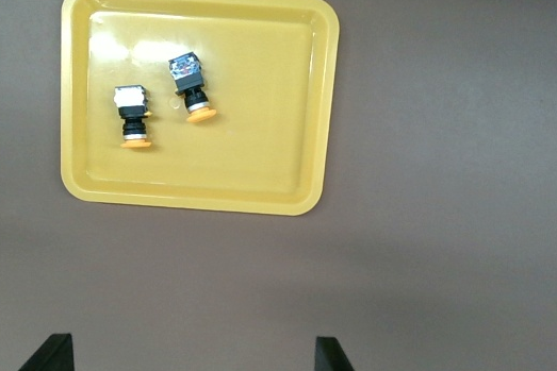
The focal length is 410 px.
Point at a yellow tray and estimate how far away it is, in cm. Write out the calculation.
Pixel: (263, 48)
Endpoints: (62, 90), (331, 108)
Size in pixels = √((331 − 62)² + (108 − 90)²) = 270 px
Actual size ≈ 33.5 cm
Depth = focal length × actual size ÷ size in pixels = 410 × 33.5 ÷ 270 = 50.9 cm
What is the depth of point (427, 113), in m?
0.528
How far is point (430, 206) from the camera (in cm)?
54.8
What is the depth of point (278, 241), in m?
0.559
